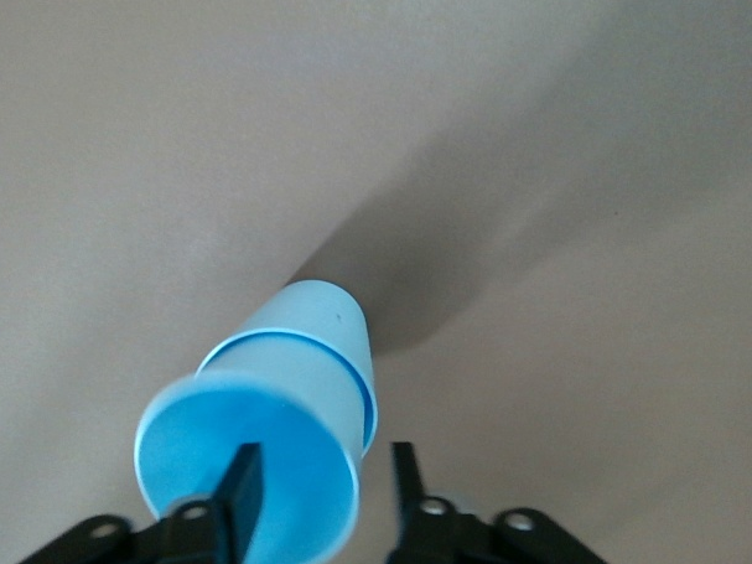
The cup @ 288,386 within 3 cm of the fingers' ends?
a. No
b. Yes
a
